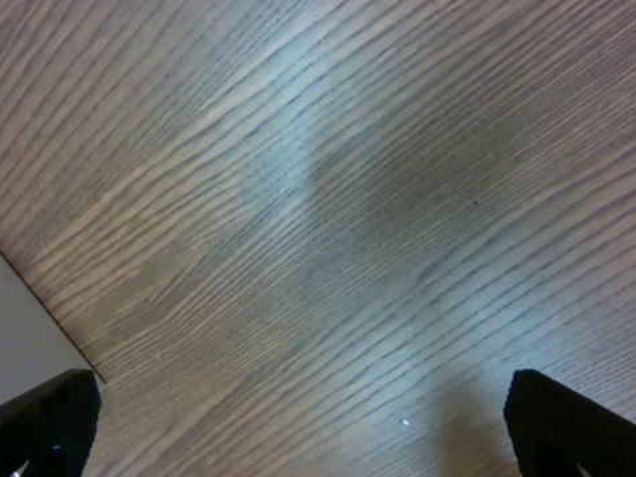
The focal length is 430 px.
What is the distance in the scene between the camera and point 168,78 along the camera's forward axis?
0.26 metres

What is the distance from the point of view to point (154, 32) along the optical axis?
9.92 inches

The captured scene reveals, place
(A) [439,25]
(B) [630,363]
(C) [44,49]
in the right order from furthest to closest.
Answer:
1. (B) [630,363]
2. (C) [44,49]
3. (A) [439,25]

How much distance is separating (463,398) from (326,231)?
154 mm

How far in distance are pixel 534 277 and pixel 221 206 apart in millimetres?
205

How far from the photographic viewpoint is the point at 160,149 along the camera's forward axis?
0.27 m

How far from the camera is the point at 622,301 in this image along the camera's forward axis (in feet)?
0.91

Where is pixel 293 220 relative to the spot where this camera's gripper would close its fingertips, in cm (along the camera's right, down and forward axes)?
(-1.1, -4.6, 18.5)

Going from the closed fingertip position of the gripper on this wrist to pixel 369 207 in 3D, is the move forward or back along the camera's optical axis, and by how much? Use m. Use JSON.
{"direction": "forward", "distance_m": 0.178}

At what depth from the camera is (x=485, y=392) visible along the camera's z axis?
30.5cm

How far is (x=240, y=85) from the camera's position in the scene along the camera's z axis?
0.26m

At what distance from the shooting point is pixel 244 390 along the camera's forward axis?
12.66 inches

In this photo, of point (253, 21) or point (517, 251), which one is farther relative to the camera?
point (517, 251)

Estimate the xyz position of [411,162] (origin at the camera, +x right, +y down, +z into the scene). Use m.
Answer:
(0.056, -0.046, 0.263)

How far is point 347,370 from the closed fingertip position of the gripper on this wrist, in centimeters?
22.4

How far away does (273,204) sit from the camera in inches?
10.93

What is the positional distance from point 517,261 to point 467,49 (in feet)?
0.43

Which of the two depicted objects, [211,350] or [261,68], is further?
[211,350]

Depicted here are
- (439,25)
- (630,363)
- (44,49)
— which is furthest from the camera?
(630,363)

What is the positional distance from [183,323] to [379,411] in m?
0.16

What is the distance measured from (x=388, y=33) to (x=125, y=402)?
32.7cm

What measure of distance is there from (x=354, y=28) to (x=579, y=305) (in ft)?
0.72

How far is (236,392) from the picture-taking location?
0.32 m

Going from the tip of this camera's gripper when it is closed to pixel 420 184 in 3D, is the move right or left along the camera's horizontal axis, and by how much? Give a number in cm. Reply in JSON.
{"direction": "right", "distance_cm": 6.8}

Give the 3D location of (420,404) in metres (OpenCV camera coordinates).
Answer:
(0.073, 0.119, 0.312)

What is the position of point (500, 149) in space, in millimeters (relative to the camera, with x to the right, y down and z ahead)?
(106, -52, 257)

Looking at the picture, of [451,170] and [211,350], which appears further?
[211,350]
